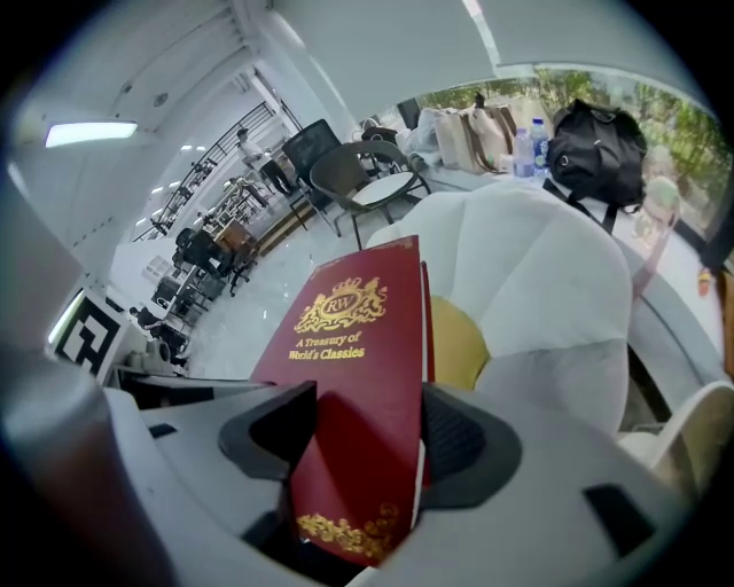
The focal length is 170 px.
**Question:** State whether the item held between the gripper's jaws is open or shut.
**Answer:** It is a book, and it is shut.

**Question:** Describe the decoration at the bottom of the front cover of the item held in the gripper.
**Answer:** It has an ornate gold pattern of curling scrolls along the bottom.

**Question:** Please tell me whether the book at 361,401 or the spot at pixel 216,287 is farther from the camera.
**Answer:** spot at pixel 216,287

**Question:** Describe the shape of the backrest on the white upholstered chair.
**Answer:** It is broad and rounded, with a scalloped shape like a shell or petals.

